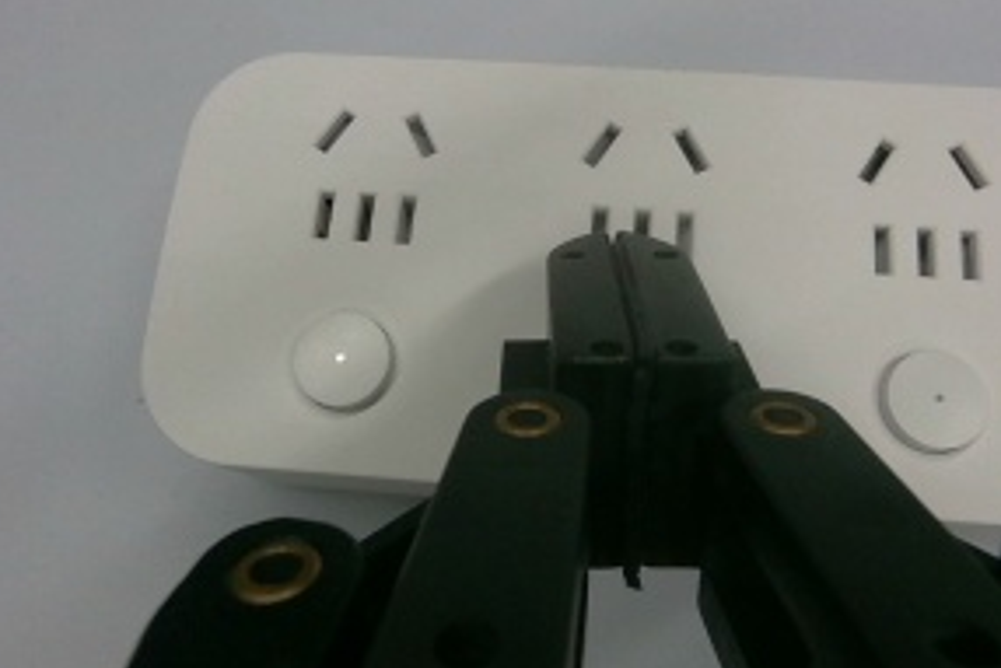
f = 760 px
Along the camera's viewing axis, the round switch button near (341,351) is 11 cm out.
The distance between the lens and the white power strip is 11 cm.
